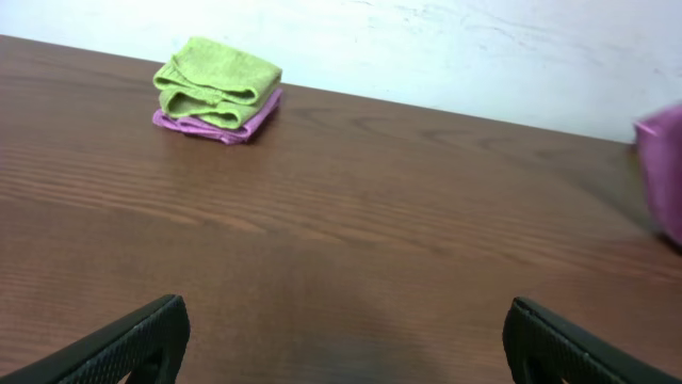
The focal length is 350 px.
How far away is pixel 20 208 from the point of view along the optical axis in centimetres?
29.3

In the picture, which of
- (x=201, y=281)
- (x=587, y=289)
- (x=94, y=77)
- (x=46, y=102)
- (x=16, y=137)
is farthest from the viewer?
(x=94, y=77)

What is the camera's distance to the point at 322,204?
36.8cm

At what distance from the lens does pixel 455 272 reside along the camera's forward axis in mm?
326

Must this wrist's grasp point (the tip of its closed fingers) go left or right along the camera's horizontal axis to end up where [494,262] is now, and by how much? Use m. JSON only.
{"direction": "right", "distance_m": 0.152}

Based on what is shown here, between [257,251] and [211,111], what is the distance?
0.600 ft

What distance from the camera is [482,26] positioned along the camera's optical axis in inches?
22.43

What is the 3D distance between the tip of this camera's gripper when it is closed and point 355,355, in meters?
0.174

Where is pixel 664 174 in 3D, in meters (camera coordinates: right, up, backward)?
(0.358, 0.020, -0.382)

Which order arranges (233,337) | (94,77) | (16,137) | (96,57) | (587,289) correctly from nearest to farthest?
1. (233,337)
2. (587,289)
3. (16,137)
4. (94,77)
5. (96,57)

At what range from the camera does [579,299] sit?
0.328m

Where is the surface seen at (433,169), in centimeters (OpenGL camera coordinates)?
(11.9, 3.1, -46.2)

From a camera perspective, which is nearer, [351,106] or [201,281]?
[201,281]

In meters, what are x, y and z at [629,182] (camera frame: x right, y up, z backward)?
(0.448, 0.015, -0.538)

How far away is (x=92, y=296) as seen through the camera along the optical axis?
0.246m

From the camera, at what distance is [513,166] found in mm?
509

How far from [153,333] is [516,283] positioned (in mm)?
330

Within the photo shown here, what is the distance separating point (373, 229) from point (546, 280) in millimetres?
178

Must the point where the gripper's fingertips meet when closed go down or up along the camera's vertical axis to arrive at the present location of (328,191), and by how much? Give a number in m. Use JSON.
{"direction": "up", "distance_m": 0.035}

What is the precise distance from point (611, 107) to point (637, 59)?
8.8 cm

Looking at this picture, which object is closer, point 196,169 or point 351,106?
point 196,169

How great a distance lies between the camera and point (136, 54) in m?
0.576

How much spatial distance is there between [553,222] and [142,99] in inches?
21.89

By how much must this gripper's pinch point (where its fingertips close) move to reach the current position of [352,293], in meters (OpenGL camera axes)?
(0.008, -0.051, -0.192)

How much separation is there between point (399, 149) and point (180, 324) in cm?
42.3

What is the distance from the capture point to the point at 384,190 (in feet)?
1.333

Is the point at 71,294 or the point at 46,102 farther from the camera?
the point at 46,102
